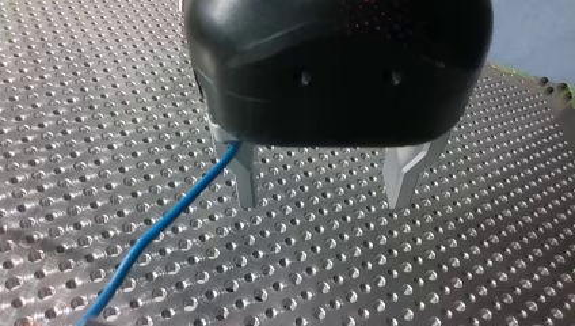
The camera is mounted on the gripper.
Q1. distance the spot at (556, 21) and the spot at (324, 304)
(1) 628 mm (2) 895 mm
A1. (2)

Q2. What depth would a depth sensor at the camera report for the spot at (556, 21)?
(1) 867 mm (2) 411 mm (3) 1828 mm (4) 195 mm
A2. (1)

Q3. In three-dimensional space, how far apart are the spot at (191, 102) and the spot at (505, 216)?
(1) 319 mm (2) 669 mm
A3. (1)

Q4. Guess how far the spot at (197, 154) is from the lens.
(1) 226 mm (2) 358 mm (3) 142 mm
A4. (2)

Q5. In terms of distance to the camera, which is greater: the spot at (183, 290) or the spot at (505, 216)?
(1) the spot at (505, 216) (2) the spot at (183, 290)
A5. (1)

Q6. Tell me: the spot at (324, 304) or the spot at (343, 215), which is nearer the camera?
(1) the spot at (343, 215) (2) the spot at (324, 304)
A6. (2)

